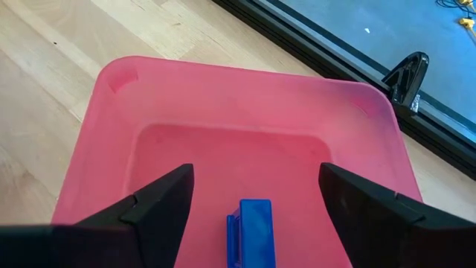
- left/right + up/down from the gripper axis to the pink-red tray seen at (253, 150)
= Right by 0.3 cm, down by 3.0 cm
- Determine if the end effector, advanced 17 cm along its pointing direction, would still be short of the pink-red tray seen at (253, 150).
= No
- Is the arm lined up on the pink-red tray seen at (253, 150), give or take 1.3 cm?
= No
